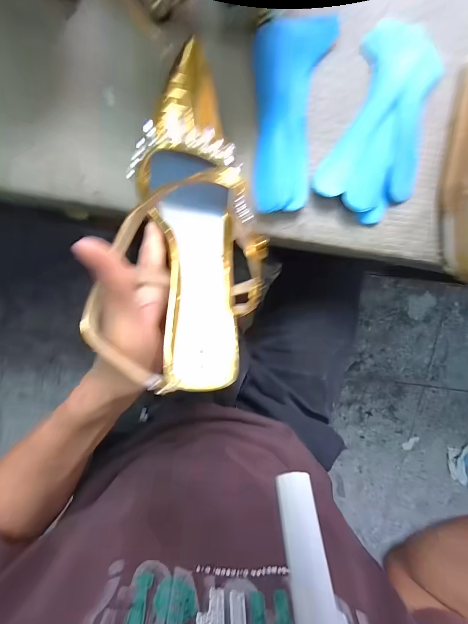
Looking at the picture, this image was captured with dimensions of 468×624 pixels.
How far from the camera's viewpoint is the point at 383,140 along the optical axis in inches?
10.31

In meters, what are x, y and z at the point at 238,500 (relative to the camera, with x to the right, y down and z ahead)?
(0.004, 0.171, 0.256)

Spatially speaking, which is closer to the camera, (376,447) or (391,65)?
(391,65)

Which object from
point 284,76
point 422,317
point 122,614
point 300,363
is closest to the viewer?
point 122,614

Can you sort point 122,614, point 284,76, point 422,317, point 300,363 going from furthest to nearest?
point 422,317, point 300,363, point 284,76, point 122,614

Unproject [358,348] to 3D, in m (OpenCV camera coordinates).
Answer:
(0.450, 0.131, 1.020)

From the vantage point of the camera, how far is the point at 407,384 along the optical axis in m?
1.046

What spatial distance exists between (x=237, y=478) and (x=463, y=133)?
0.394 metres

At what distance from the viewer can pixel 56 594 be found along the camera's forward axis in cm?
17.1

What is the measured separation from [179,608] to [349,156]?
368 millimetres

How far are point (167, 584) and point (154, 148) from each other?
0.293 m

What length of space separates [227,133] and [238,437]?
321mm

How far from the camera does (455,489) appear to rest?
1.121 m

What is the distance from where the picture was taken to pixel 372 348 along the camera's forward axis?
1022 millimetres

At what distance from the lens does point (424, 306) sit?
39.64 inches

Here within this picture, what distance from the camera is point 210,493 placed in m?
0.258

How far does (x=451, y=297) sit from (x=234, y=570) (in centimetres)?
113.6

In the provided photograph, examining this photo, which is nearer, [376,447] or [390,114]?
[390,114]

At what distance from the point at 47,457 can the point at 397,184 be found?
39.3 centimetres

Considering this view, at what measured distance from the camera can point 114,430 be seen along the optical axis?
35.3cm

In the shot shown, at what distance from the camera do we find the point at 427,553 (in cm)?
30.6

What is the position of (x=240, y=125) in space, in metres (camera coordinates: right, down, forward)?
(0.007, -0.180, 0.271)

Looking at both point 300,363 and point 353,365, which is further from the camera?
point 353,365
